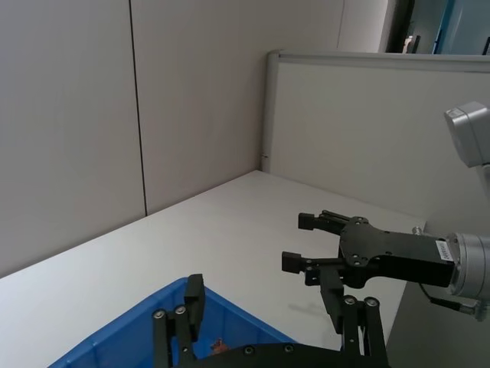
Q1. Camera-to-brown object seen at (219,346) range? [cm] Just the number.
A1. 34.3

